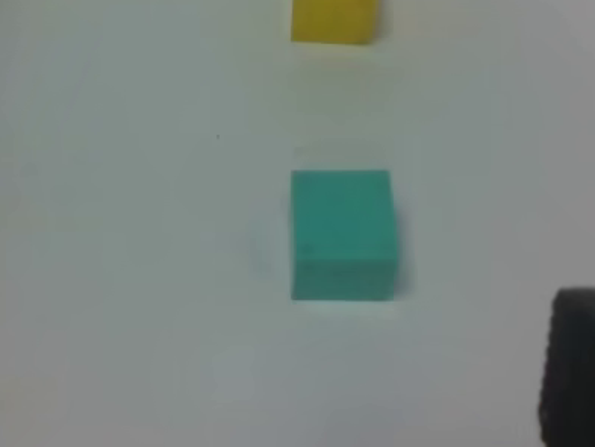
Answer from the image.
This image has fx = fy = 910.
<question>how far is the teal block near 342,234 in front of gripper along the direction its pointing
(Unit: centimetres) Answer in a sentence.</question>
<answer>The remaining forward travel before the fingers are even with the teal block near 342,234 is 22 centimetres.</answer>
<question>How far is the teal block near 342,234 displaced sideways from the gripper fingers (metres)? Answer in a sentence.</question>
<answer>I need to move sideways to line up with the teal block near 342,234, and the move is 0.05 metres right.</answer>
